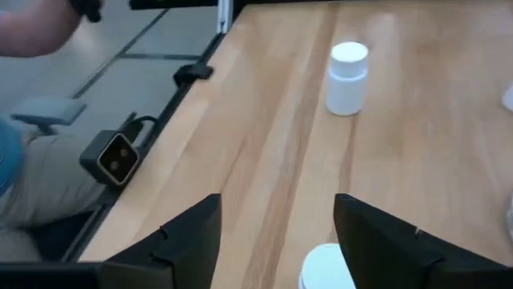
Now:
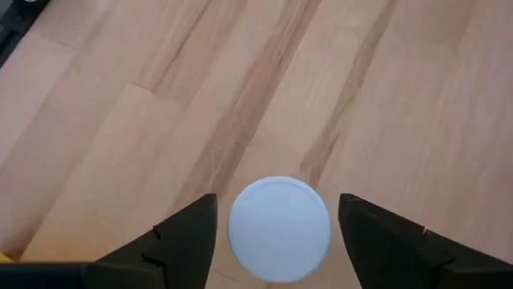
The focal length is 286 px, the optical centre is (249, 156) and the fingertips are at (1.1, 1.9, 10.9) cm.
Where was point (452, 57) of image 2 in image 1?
[400, 163]
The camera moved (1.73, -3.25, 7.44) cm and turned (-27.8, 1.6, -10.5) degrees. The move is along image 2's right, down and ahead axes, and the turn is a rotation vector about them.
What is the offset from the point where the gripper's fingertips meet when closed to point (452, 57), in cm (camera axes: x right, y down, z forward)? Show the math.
In image 1: (400, 163)
Lens distortion: small
Without the rotation = (400, 163) rotated by (27.8, -1.6, 10.5) degrees = (412, 47)
Disparity in x = 412 - 452 = -40 px
Pixels from centre = 412 - 249 = 163 px
Depth = (focal length * move right - pixels from centre * move ahead) / disparity = (286 * 1.73 - 163 * 7.44) / (-40) = (494.78 - 1212.72) / (-40) = -717.94 / (-40) = 17.9 cm
Right of the camera: about 12.9 cm
Down from the camera: about -6.3 cm
From the fingertips = (right, down, depth) - fingertips = (12.9, -6.3, 17.9) - (1.1, 1.9, 10.9) = (11.8, -8.2, 7.0) cm
Would the fingertips close on that exact spot? no
